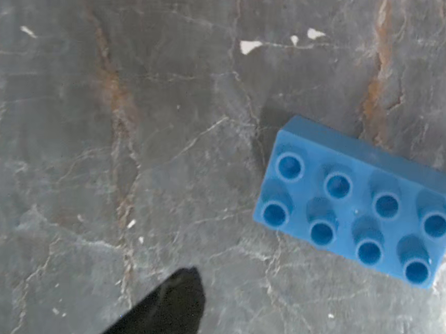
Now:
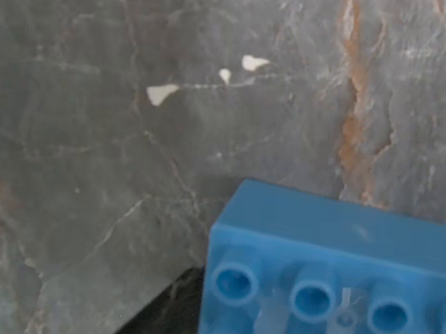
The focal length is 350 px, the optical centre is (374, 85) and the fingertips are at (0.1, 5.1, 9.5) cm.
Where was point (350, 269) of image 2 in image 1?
[365, 173]
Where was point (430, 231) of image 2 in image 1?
[420, 168]
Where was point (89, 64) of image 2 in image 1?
[205, 20]
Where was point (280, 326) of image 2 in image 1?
[313, 205]
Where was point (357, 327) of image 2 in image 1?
[364, 217]
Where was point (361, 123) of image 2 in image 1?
[381, 86]
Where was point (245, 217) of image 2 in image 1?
[299, 131]
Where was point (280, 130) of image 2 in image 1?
[325, 83]
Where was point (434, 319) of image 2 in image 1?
[416, 215]
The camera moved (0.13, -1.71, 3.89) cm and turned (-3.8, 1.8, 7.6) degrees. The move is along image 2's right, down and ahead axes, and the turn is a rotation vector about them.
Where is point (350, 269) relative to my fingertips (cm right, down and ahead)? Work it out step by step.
Same point in image 1: (365, 173)
Lens distortion: small
Corrected for the turn = (365, 173) rotated by (3.8, -1.8, -7.6) degrees = (364, 150)
Parallax in y = 150 - 269 = -119 px
Pixels from centre = 150 - 85 = 65 px
Depth = (focal length × move down - pixels from centre × move ahead) / parallax = (350 × (-1.71) - 65 × 3.89) / (-119) = (-598.5 - 252.85) / (-119) = -851.35 / (-119) = 7.2 cm
Right of the camera ≈ -0.5 cm
Down from the camera ≈ 3.5 cm
From the fingertips = (right, down, depth) - fingertips = (-0.5, 3.5, 7.2) - (0.1, 5.1, 9.5) = (-0.6, -1.6, -2.3) cm
If I closed now, would that point be between the fingertips? no
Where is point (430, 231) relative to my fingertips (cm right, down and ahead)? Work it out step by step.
Same point in image 1: (420, 168)
Lens distortion: small
Corrected for the turn = (420, 168) rotated by (3.8, -1.8, -7.6) degrees = (417, 138)
Parallax in y = 138 - 231 = -93 px
Pixels from centre = 138 - 85 = 53 px
Depth = (focal length × move down - pixels from centre × move ahead) / parallax = (350 × (-1.71) - 53 × 3.89) / (-93) = (-598.5 - 206.17) / (-93) = -804.67 / (-93) = 8.7 cm
Right of the camera ≈ 1.4 cm
Down from the camera ≈ 3.4 cm
From the fingertips = (right, down, depth) - fingertips = (1.4, 3.4, 8.7) - (0.1, 5.1, 9.5) = (1.3, -1.7, -0.8) cm
If I closed now, would that point be between the fingertips? no
